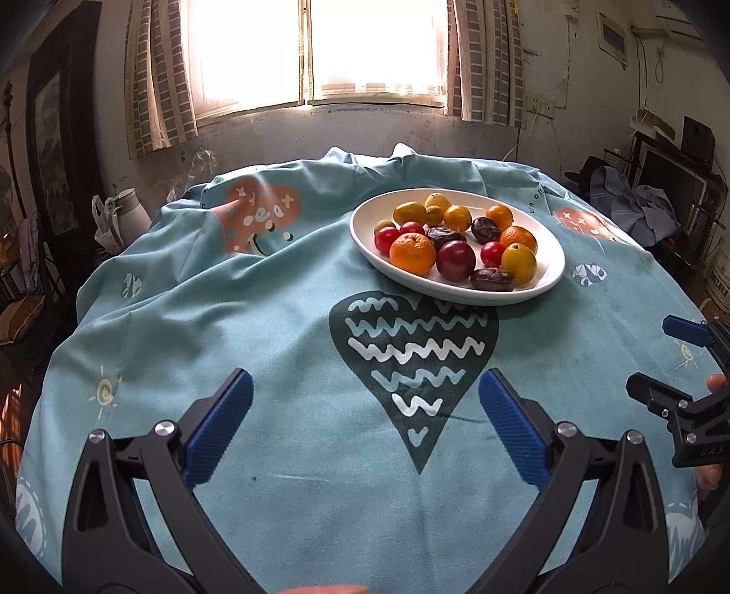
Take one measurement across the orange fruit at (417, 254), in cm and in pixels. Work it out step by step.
True size ≈ 4.4 cm
Opposite edges: (392, 244), (435, 261)
Size in the image = √((435 − 392)² + (261 − 244)²) = 46 px
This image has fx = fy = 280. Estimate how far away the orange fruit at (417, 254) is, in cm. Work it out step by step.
Depth = focal length × true size / size in the image = 280 × 4.4 / 46 = 26.8 cm
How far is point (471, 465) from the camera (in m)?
0.138
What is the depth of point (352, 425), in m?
0.164
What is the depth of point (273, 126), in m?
0.928
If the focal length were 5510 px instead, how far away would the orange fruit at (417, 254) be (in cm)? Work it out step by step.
Depth = focal length × true size / size in the image = 5510 × 4.4 / 46 = 527.0 cm
